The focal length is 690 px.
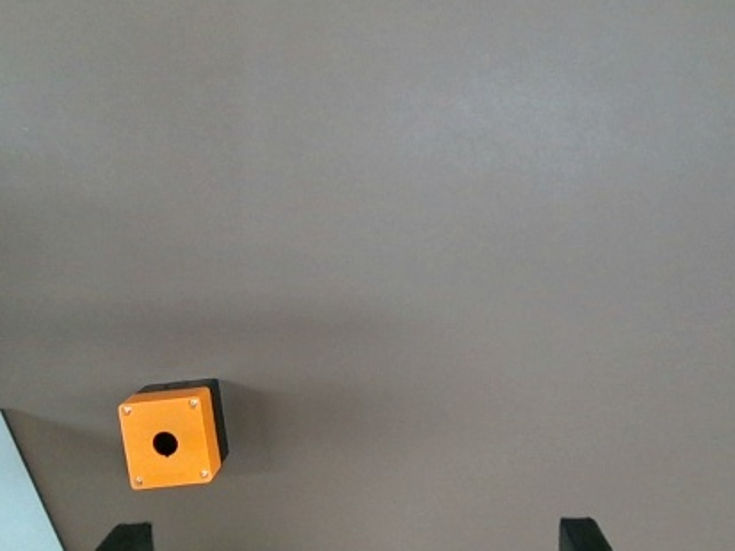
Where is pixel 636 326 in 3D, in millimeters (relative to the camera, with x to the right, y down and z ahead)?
(251, 47, 630)

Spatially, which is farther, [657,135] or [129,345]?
[129,345]

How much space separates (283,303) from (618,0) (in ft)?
1.330

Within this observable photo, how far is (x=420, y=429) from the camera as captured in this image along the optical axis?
2.148ft

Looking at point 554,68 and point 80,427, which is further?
point 80,427

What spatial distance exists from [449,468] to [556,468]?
0.103 meters

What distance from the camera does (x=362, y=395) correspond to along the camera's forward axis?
654 millimetres

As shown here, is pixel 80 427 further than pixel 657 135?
Yes

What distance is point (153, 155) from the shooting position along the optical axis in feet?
2.094

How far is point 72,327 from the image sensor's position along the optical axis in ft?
2.172

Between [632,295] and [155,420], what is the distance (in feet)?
1.450

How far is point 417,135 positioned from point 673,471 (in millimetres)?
403

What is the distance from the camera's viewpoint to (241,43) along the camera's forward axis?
621 mm

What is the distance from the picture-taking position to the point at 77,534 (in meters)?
0.685

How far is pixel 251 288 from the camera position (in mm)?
648

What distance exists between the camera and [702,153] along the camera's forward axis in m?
0.607

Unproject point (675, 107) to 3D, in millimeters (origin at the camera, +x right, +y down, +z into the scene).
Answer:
(277, -151, 604)

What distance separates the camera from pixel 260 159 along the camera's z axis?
63.3 cm

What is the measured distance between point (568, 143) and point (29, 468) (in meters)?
0.597

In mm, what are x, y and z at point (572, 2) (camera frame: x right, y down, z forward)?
(181, -241, 599)

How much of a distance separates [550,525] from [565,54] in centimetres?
44.4
